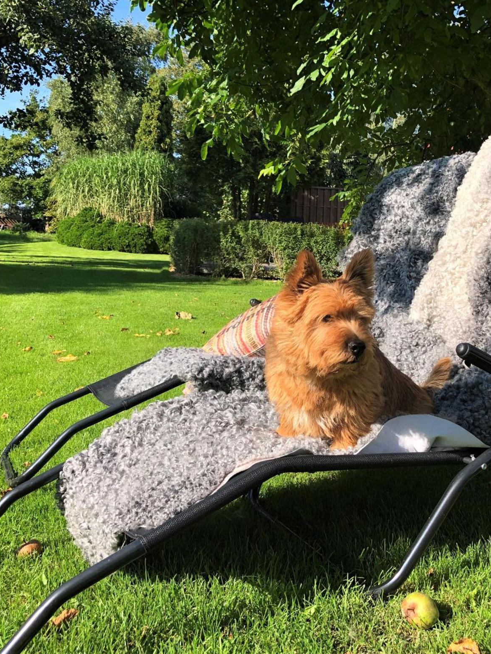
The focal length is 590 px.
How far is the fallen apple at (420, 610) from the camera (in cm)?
230.3
